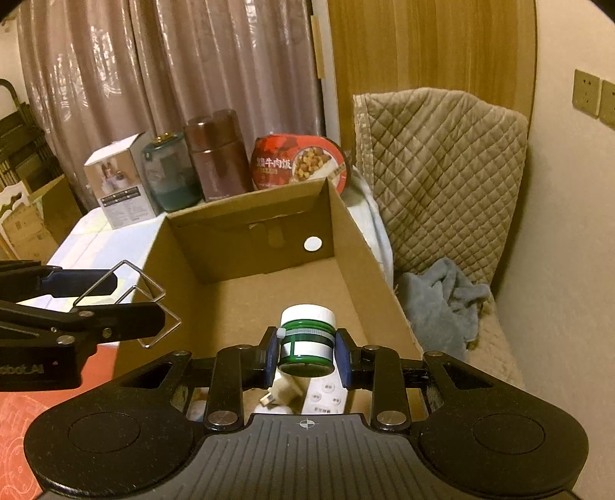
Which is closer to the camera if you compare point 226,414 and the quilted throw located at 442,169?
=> Going with point 226,414.
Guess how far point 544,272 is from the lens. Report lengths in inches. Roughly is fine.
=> 21 inches, roughly.
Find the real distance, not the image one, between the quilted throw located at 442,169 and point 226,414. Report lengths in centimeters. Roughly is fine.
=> Straight line: 62 centimeters.
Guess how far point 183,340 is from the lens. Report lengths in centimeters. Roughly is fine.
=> Looks like 31 centimeters.
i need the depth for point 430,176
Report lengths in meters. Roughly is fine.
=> I'd estimate 0.55 meters.
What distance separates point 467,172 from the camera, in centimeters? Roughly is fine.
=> 54 centimeters, roughly.
